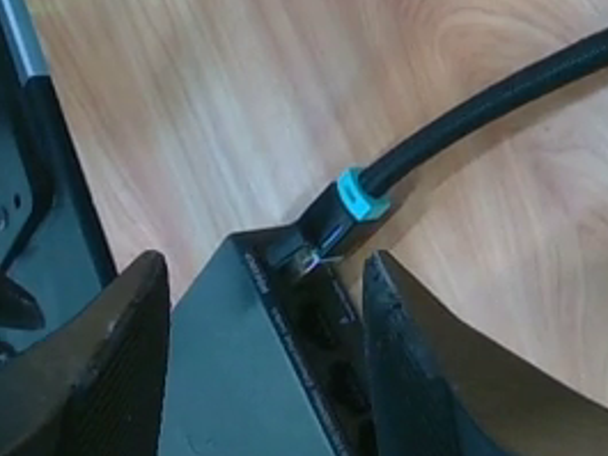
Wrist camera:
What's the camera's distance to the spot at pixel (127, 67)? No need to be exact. approximately 29 centimetres
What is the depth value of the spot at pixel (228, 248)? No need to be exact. approximately 21 centimetres
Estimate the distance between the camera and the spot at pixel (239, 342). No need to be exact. approximately 22 centimetres
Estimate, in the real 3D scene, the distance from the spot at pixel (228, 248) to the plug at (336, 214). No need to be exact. approximately 3 centimetres
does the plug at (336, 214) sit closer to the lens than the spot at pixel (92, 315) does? no
